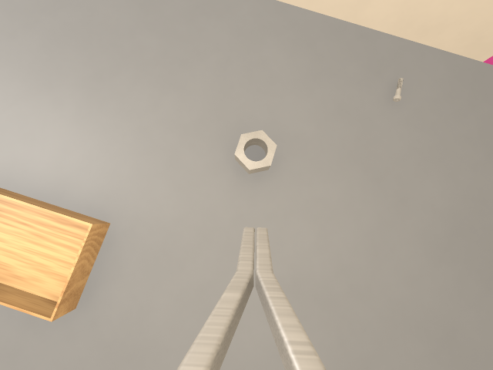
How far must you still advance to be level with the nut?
12.3 centimeters
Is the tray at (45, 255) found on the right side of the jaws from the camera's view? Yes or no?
No
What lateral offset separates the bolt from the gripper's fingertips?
Right by 16.2 centimeters
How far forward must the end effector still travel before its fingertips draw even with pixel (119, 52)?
19.9 centimeters
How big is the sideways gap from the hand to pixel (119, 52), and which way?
Left by 16.6 centimeters
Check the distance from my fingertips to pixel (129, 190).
16.5 centimeters
